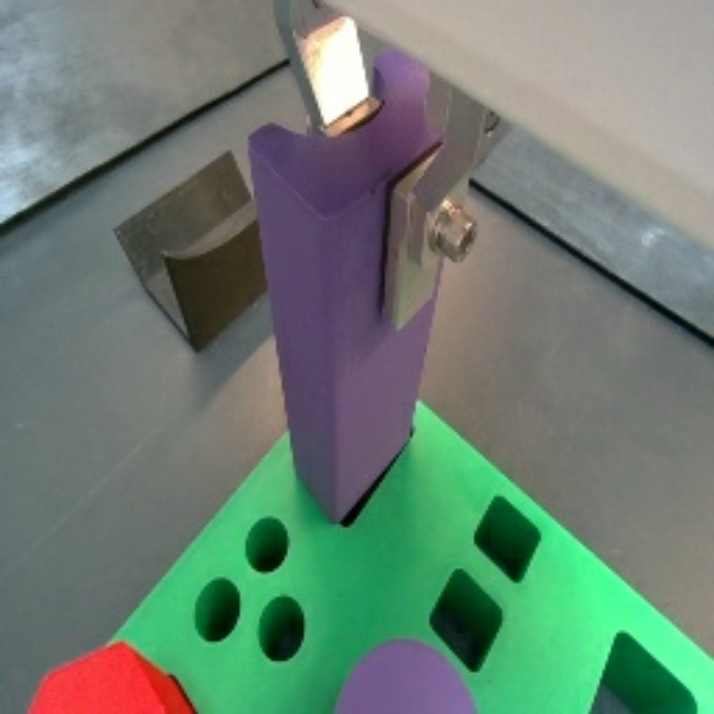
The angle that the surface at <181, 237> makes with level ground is 49°.
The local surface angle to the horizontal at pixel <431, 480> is 1°.
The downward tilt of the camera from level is 51°.
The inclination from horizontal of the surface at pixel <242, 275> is 88°.
